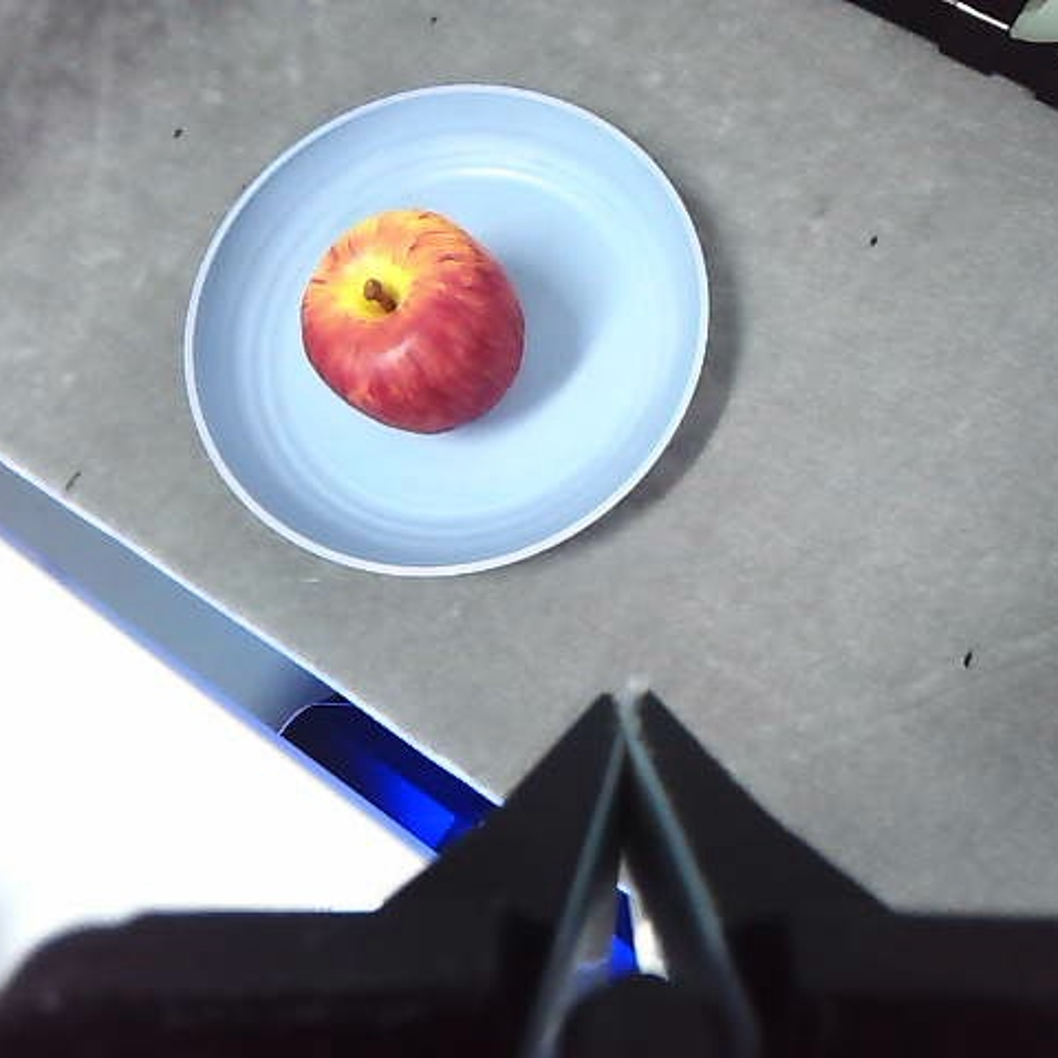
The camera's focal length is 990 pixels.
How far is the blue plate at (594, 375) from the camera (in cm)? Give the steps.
Real span ≈ 19.4 cm
Opposite edges: (186, 329), (706, 329)
Span in the image = 706 - 186 = 520 px
Distance from the camera = focal length · real span / span in the image = 990 · 19.4 / 520 = 36.9 cm
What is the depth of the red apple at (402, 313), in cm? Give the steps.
Real span ≈ 7.5 cm
Opposite edges: (326, 252), (503, 394)
Span in the image = √((503 - 326)² + (394 - 252)²) = 227 px
Distance from the camera = focal length · real span / span in the image = 990 · 7.5 / 227 = 32.7 cm
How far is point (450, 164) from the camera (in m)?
0.40
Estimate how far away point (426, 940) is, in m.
0.06
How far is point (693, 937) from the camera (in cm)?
8.4
